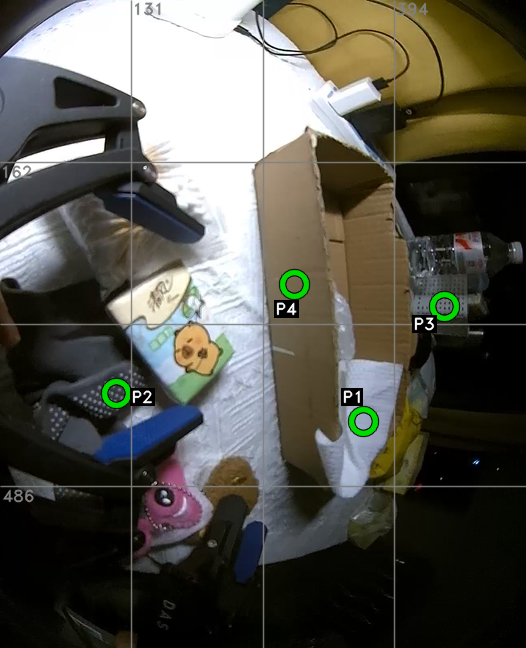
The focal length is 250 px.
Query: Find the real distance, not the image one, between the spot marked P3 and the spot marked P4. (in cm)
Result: around 37.5 centimetres
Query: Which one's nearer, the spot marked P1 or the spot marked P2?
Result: the spot marked P2
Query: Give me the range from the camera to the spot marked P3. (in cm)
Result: around 36.5 centimetres
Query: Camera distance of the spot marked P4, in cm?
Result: around 15.1 centimetres
